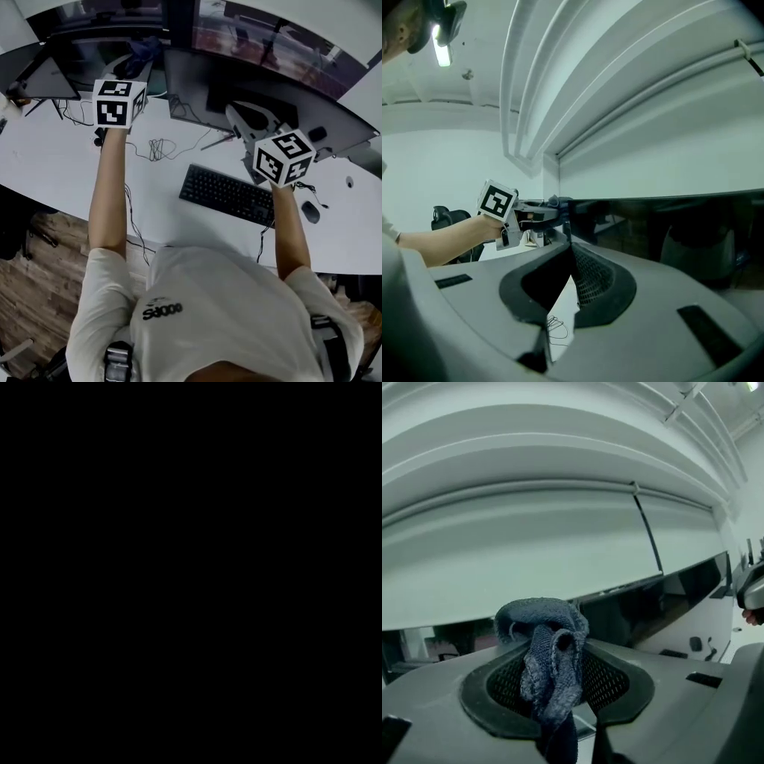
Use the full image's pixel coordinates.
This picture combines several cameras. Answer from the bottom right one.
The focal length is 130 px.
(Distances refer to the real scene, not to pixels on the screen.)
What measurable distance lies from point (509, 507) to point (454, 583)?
0.43m

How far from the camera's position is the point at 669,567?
840 millimetres

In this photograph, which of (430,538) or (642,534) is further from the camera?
(642,534)

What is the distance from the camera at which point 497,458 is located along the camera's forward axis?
16.07 inches

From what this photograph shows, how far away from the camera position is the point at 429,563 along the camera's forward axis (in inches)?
15.51

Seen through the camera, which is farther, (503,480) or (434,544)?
(503,480)

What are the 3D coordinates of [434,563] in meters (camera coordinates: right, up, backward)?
(-0.600, 0.045, -0.403)

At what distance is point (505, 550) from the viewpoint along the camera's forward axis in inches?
20.53

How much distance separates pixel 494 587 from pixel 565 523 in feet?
1.45

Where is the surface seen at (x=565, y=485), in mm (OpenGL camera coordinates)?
(-31, 472, -653)

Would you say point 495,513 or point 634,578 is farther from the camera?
point 634,578

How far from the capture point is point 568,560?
0.61 metres

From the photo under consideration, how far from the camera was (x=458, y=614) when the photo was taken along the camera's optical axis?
1.364ft

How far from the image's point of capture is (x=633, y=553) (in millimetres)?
742

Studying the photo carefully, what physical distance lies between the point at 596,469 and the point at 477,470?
0.61 m

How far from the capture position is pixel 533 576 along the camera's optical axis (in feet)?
1.79

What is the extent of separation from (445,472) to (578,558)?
0.73 metres
